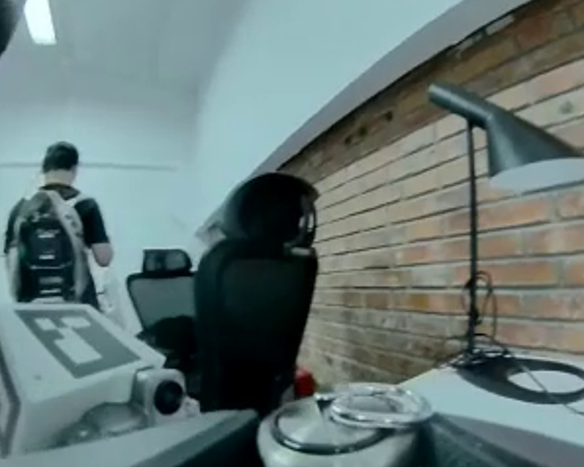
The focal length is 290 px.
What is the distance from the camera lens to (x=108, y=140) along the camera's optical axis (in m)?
2.857

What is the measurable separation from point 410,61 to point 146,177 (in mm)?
2917

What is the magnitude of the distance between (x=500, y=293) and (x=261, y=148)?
109.9 cm

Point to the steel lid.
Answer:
[340,462]

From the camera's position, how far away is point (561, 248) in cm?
39.3

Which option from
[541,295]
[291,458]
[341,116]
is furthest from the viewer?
[341,116]

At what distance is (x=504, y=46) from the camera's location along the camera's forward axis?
488 millimetres

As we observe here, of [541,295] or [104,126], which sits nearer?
[541,295]

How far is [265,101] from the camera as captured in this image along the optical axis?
1.300 m

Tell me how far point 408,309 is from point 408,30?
0.661 metres

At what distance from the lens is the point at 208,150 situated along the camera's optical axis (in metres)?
2.356

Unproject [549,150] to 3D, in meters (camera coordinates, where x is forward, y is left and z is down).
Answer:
(0.270, -0.295, -0.108)

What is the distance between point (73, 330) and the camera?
0.137m

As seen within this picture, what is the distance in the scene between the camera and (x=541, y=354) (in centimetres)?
39.9

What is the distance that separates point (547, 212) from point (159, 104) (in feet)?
11.919

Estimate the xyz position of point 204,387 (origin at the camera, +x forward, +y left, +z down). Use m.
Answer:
(0.551, 0.184, 0.306)

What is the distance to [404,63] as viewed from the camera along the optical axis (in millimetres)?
653
